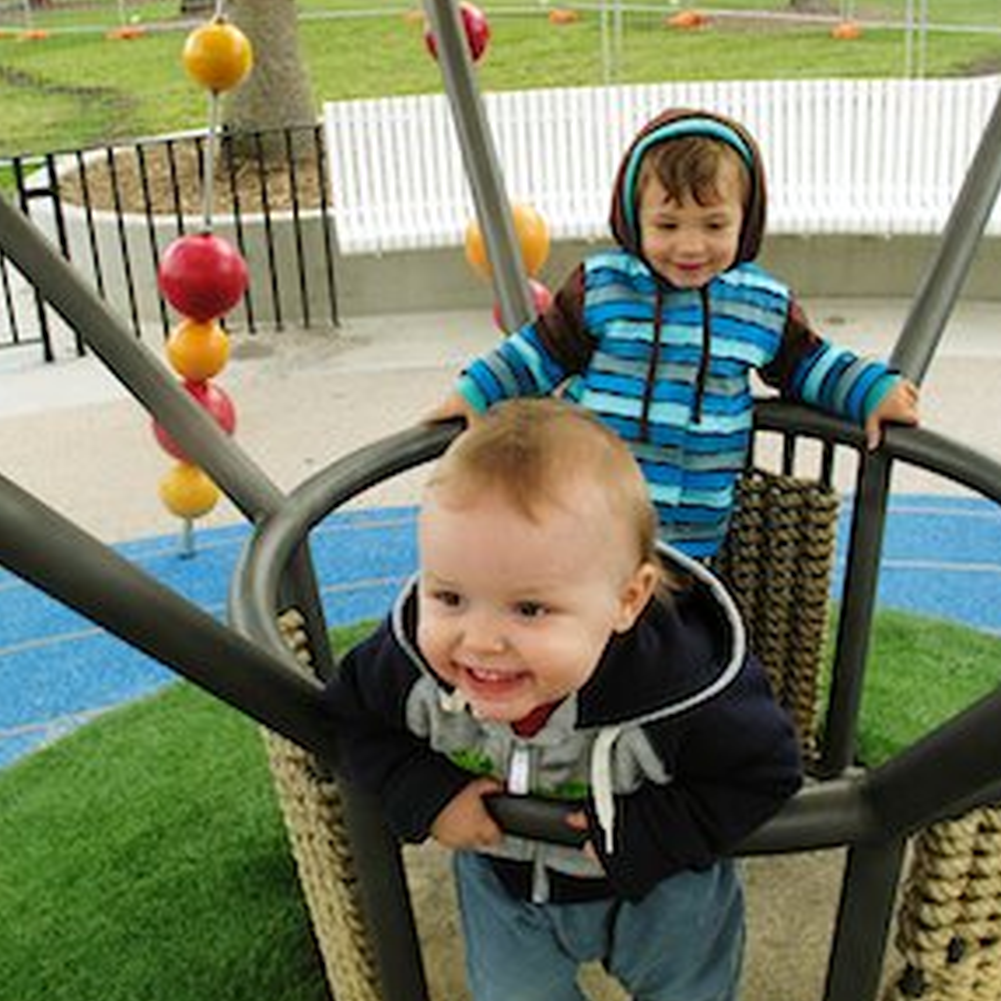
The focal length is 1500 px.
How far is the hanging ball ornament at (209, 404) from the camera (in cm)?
357.9
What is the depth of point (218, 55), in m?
3.27
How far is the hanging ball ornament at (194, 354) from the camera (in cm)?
342.3
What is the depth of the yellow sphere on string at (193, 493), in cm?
356.8
